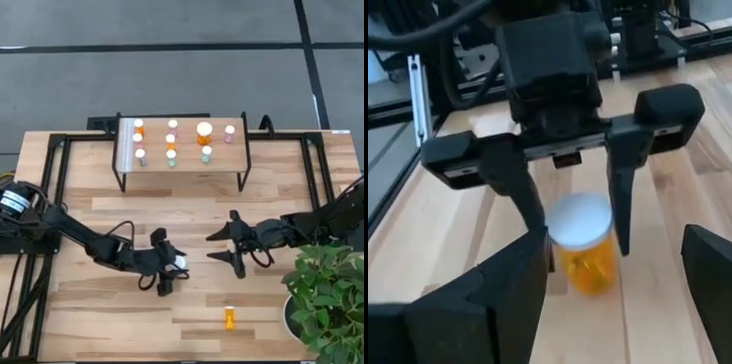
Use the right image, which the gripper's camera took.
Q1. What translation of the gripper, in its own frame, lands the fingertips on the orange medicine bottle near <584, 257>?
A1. left: 12 mm, down: 64 mm, forward: 86 mm

